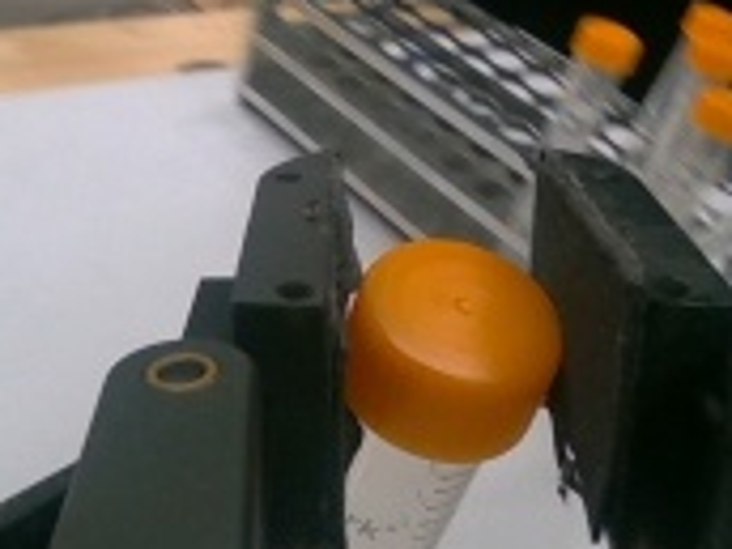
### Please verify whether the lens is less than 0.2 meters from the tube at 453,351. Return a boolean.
True

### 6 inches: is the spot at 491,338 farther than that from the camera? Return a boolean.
False

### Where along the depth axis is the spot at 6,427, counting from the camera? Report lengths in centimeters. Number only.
28.6

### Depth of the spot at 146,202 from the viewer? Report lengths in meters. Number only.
0.392

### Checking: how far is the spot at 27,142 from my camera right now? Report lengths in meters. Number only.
0.404

